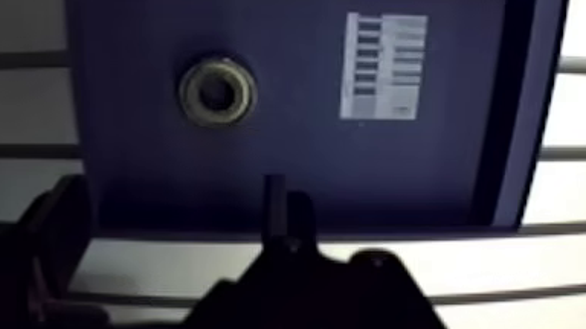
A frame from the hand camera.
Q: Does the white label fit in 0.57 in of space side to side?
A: no
